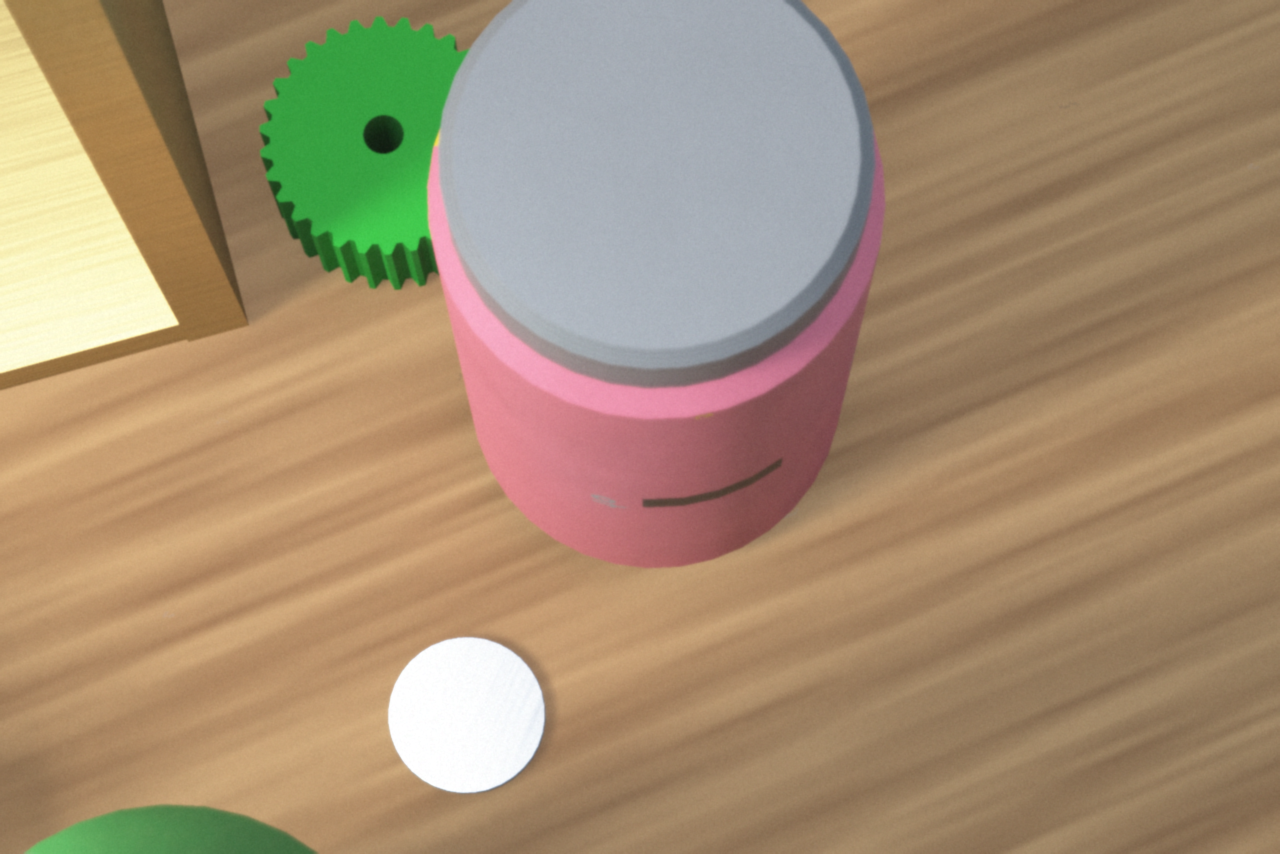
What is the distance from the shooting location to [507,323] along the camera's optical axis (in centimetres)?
44.3

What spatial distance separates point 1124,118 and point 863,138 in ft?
0.498

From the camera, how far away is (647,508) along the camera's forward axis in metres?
0.511

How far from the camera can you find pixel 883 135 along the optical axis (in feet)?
1.906

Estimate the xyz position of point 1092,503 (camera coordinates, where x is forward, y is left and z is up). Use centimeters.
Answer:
(56.7, -7.4, -1.3)

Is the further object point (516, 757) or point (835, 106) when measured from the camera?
point (516, 757)

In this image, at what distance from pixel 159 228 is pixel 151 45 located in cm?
2.7

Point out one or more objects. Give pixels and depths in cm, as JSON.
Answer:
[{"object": "gear", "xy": [361, 148], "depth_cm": 55.8}]

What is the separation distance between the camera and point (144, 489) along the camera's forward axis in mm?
568

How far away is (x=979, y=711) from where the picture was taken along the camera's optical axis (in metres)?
0.560

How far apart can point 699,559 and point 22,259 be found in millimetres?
121

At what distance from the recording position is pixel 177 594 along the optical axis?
0.565m

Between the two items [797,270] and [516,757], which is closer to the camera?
[797,270]

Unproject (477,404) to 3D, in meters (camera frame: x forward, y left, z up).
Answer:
(0.514, 0.024, 0.003)

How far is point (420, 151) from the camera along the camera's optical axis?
558 mm

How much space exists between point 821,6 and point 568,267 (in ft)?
0.537

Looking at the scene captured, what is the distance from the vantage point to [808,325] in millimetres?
447
